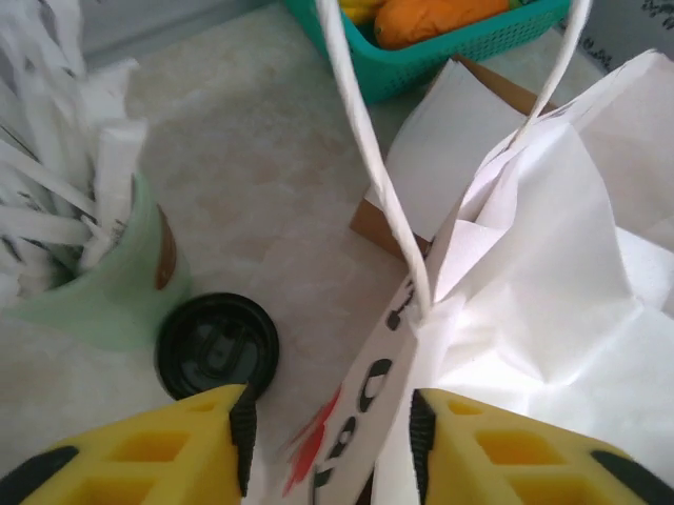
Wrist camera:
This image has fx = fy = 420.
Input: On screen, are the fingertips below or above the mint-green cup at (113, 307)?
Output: Below.
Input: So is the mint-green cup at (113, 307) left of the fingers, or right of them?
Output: Left.
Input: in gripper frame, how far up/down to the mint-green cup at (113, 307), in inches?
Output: 2.4 in down.
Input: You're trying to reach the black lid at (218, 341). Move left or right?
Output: Left.
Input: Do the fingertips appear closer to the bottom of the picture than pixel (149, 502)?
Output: No.
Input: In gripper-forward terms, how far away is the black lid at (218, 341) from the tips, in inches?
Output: About 7.6 in.
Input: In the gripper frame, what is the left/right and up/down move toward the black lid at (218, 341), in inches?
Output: 3.5 in left and 5.2 in down.
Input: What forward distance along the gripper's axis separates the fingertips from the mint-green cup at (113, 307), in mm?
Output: About 133 mm.
